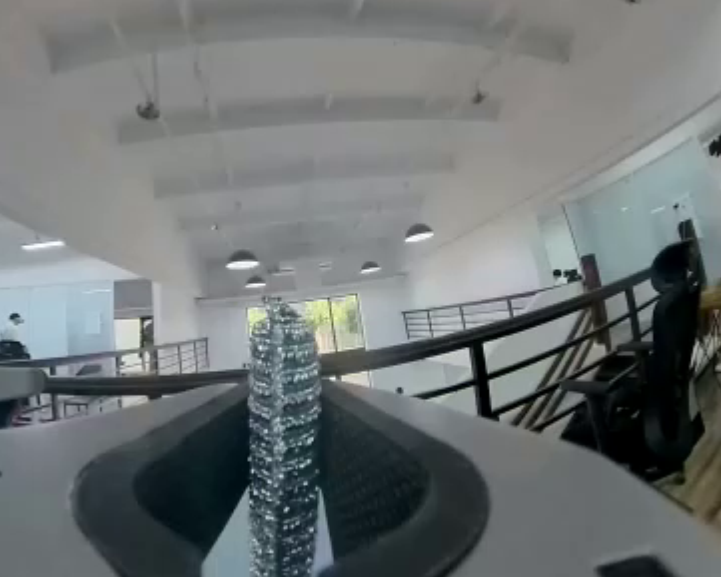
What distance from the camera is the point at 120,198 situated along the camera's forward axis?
3020mm

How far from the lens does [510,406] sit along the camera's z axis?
4.712 feet

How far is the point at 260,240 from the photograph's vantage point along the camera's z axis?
6.230m

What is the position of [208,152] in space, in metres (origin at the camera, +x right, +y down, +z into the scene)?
(-1.974, -1.783, 3.377)

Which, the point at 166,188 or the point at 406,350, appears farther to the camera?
the point at 166,188

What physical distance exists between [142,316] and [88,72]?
4367mm

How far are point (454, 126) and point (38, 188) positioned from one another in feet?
17.060

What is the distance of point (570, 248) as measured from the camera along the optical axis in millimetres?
4705

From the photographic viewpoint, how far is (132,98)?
7.013 feet

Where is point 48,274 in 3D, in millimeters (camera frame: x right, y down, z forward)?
(-5969, 8, 3982)

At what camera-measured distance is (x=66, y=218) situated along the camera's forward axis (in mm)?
2119

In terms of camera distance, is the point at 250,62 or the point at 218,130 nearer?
the point at 250,62

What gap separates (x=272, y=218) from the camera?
525.0 cm

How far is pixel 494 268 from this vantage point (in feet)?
17.009

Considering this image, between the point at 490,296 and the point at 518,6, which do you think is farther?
the point at 490,296

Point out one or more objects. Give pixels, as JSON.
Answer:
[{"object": "scrubber", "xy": [286, 458]}]

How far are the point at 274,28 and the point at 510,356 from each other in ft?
11.998

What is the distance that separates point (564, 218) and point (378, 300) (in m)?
4.466
